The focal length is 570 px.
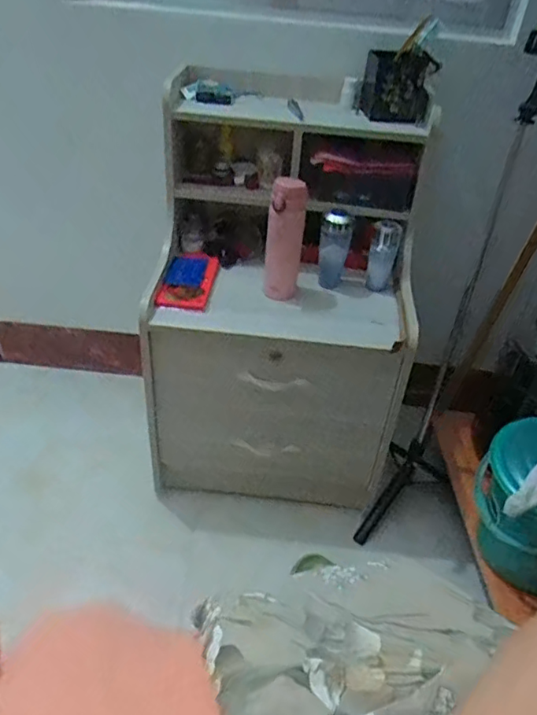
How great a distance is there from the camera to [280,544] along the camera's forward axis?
124.5cm

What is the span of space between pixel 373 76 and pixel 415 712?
1012mm

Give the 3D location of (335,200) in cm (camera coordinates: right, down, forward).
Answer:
(13.1, -30.9, 112.7)

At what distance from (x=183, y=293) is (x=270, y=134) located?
33.5 cm

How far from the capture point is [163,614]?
1203mm

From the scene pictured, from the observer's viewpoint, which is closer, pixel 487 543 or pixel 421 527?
pixel 487 543

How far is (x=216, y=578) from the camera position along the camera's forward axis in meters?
1.235

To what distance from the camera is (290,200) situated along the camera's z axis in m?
0.980

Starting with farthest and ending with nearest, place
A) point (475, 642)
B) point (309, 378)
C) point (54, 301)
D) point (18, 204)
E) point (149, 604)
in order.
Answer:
point (54, 301), point (18, 204), point (149, 604), point (309, 378), point (475, 642)

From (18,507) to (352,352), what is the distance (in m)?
0.827

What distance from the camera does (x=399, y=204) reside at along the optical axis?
3.666ft

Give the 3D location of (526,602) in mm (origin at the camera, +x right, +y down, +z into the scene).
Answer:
(469, 447, 1048)

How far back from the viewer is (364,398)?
3.578ft

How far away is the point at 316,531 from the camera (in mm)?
1261

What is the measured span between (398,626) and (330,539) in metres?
0.714

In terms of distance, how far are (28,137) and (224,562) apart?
40.26 inches

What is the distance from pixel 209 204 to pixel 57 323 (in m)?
0.683

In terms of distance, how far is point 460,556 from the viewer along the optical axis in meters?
1.200

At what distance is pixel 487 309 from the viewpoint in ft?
5.088

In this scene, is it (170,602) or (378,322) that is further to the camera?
(170,602)

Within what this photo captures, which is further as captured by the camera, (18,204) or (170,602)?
(18,204)

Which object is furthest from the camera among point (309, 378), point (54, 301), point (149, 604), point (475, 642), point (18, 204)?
point (54, 301)

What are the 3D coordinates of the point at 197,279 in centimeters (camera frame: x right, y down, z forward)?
(-13.9, -15.3, 112.2)
